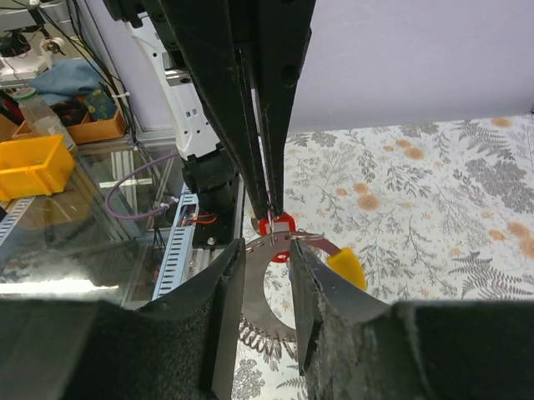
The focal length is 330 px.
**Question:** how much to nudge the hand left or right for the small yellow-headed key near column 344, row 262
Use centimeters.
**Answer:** 5 right

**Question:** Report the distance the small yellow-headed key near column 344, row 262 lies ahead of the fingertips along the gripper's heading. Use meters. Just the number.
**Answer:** 0.02

